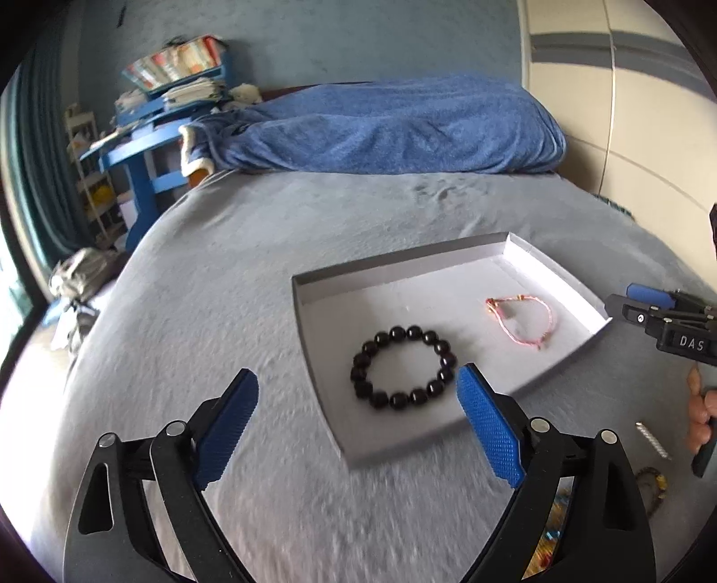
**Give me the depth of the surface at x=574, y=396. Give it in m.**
Around 0.175 metres

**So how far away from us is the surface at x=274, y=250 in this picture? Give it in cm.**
Around 39.0 centimetres

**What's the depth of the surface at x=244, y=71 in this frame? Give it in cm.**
Around 109.2 centimetres

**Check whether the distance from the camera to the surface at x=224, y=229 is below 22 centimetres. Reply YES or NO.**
NO

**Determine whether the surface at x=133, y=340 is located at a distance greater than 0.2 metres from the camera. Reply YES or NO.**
YES

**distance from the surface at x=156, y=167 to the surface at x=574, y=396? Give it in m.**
Around 2.126 metres

